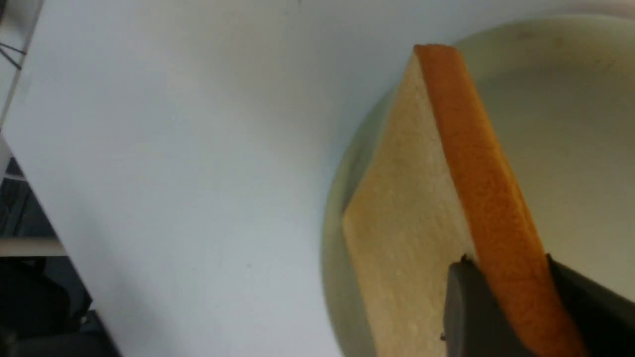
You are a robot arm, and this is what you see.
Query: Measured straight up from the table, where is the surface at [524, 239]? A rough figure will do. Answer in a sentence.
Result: Measured up from the table, the surface at [524, 239] is at 11 cm.
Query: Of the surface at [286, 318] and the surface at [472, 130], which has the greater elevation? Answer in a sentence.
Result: Of the surface at [286, 318] and the surface at [472, 130], the surface at [472, 130] is higher.
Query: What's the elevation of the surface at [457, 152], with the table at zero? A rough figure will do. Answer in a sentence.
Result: Relative to the table, the height of the surface at [457, 152] is 11 cm.
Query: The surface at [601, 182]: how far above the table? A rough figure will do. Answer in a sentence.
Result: Relative to the table, the height of the surface at [601, 182] is 0 cm.
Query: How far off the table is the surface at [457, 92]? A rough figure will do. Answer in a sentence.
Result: The surface at [457, 92] is 10 cm above the table.
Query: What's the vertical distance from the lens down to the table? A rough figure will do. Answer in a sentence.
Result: The camera is 22 cm above the table.
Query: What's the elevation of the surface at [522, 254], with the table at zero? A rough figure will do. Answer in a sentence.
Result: The surface at [522, 254] is 11 cm above the table.
